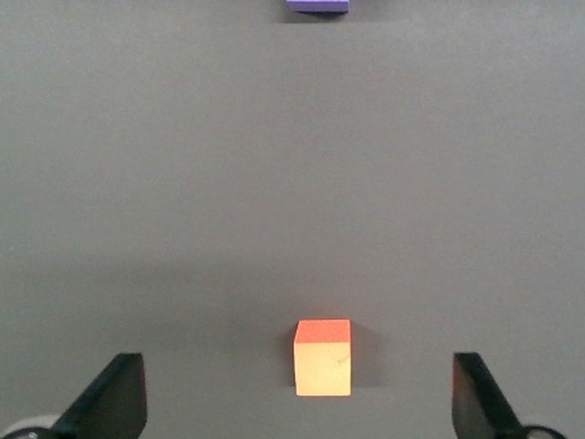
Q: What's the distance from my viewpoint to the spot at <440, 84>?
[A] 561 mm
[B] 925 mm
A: A
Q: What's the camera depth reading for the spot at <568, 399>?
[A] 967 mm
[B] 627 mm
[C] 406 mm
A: B
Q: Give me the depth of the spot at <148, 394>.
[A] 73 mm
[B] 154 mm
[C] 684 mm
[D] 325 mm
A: C
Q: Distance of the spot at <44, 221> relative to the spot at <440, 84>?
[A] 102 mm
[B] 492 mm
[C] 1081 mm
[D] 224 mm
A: B
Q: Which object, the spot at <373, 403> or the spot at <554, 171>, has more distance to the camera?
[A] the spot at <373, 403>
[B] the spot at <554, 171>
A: A
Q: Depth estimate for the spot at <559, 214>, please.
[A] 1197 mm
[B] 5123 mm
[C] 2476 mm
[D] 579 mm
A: D
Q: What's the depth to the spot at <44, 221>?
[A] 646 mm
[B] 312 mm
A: A
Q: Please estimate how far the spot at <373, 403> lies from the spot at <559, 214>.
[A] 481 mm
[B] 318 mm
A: B
